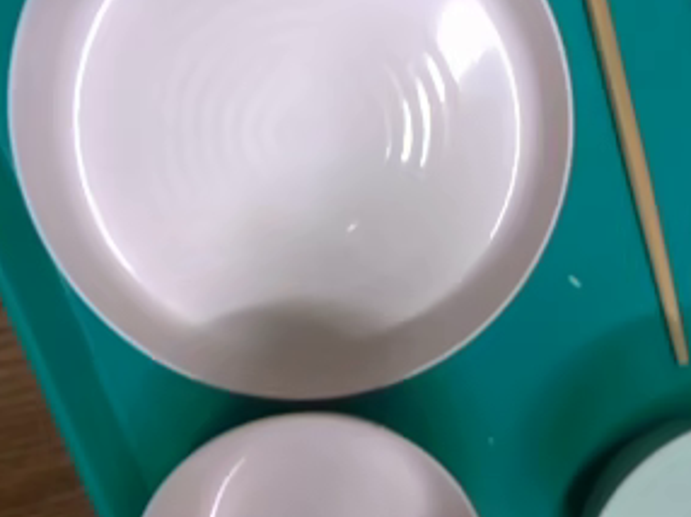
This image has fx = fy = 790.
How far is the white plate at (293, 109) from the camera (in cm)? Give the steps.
Actual span ≈ 18.4 cm
Edge pixels: (15, 147), (571, 147)
Apparent span = 571 − 15 = 556 px
Distance = focal length × actual span ÷ apparent span = 790 × 18.4 ÷ 556 = 26.1 cm
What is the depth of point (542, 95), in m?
0.271
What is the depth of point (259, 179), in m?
0.279
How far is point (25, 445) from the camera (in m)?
0.293
